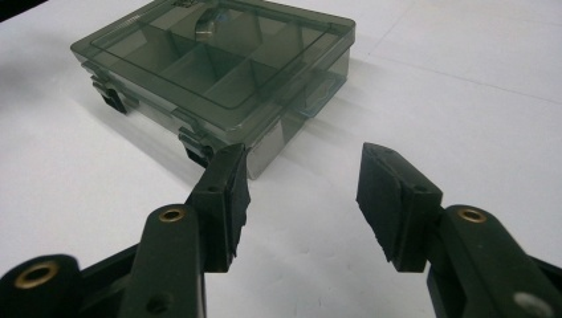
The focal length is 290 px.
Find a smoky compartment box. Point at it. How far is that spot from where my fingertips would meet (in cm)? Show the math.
Where the fingertips would meet: at (303, 175), depth ≈ 11.2 cm
Smoky compartment box: at (174, 65), depth ≈ 21.3 cm
Forward = object depth - fingertip depth = 21.3 - 11.2 = 10.1 cm
Right of the fingertips ≈ -8.8 cm
Down from the fingertips ≈ -7.6 cm
Straight-line distance = sqrt(forward^2 + right^2 + down^2) = sqrt(10.1^2 + (-8.8)^2 + (-7.6)^2) = 15.4 cm
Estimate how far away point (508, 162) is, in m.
0.17
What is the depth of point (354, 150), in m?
0.20
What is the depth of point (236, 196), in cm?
8.4
